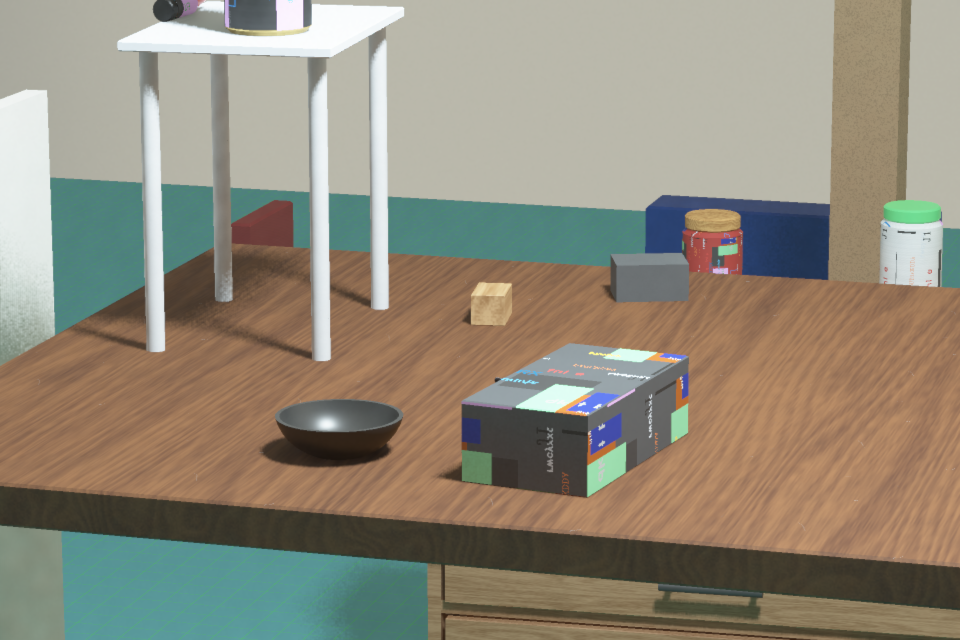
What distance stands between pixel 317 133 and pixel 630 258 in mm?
358

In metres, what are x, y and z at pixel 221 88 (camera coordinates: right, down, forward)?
(-0.207, -0.185, 2.680)

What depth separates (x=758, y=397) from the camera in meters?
2.417

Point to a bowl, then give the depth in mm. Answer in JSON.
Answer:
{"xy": [339, 427], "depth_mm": 2304}

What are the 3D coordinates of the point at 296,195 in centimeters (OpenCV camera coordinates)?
(-40.3, -27.3, 736.2)

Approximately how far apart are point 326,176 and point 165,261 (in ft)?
13.907

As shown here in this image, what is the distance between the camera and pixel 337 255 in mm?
2891

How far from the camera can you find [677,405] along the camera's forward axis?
2.297 m

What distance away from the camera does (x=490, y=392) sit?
2211 millimetres

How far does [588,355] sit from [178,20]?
489 millimetres

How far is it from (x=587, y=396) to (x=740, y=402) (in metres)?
0.234

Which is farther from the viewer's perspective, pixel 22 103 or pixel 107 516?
pixel 22 103

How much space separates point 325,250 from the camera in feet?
8.229

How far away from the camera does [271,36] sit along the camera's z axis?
2.508 m

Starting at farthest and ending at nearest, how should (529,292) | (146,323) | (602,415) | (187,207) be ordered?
1. (187,207)
2. (529,292)
3. (146,323)
4. (602,415)

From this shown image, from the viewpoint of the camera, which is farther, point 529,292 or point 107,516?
point 529,292

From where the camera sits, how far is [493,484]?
2.195 meters

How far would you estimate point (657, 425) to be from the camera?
7.438 ft
